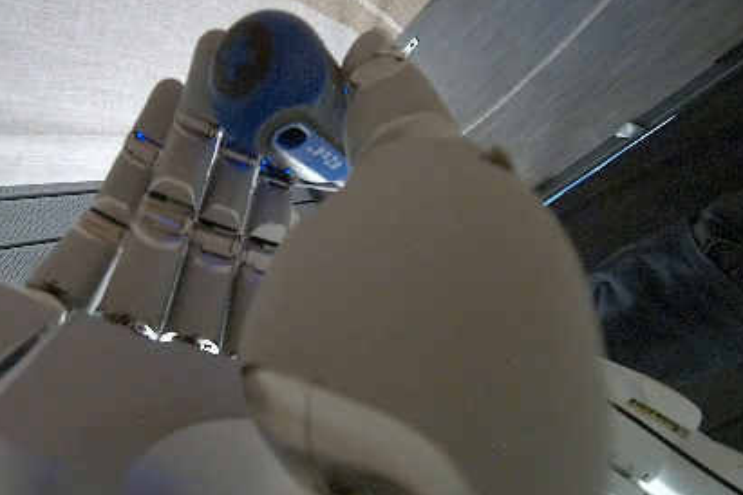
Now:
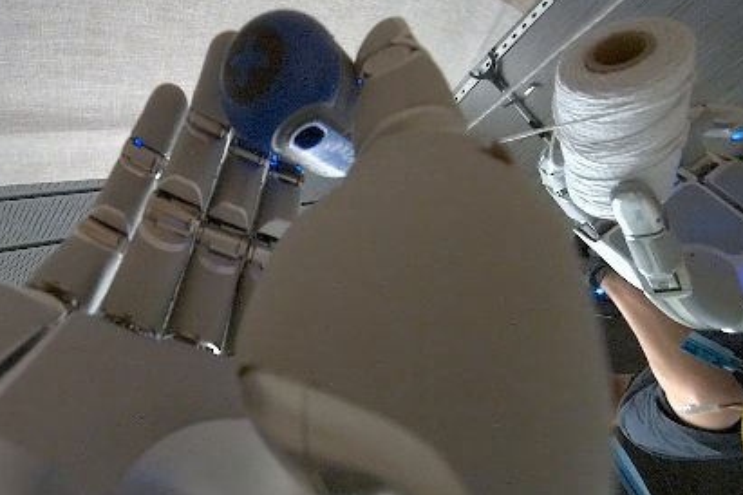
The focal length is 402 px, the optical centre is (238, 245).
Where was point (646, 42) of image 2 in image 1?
hidden
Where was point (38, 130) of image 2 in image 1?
out of view
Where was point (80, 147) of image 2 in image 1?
out of view
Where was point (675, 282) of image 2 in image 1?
hidden
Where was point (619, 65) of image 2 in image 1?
hidden
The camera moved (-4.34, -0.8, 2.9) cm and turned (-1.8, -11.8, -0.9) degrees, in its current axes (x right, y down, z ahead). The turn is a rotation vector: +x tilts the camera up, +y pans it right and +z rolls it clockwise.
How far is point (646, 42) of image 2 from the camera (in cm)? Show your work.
Same point in image 1: hidden, so can't triangulate
Estimated depth ≈ 19.4 cm
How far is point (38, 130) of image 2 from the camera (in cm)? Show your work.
Same point in image 1: out of view, so can't triangulate
Estimated depth ≈ 62.6 cm
